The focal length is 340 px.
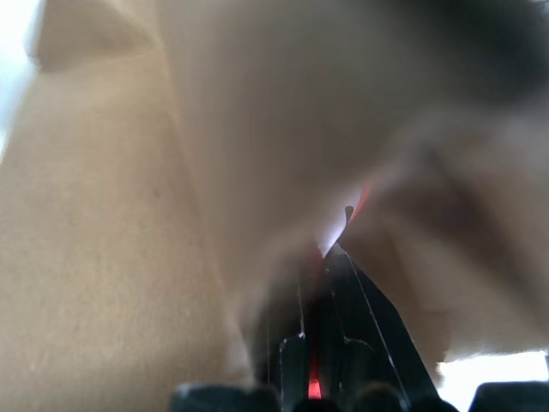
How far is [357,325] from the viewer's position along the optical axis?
0.209 feet

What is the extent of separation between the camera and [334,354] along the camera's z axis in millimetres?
64

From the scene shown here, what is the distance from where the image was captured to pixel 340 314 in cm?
6.5

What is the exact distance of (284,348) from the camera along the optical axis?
2.38 inches

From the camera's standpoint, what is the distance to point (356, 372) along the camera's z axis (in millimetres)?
61

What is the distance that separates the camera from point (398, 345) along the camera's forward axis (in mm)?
63

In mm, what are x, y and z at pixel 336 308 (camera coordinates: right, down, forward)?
(13, 20, 67)

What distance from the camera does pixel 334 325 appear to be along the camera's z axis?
0.064 m

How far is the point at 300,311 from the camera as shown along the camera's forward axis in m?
0.067

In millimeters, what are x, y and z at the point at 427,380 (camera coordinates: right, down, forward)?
(27, 30, 58)

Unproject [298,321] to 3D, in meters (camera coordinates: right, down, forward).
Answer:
(0.005, 0.022, 0.065)

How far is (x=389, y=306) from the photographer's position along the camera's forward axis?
2.95 inches
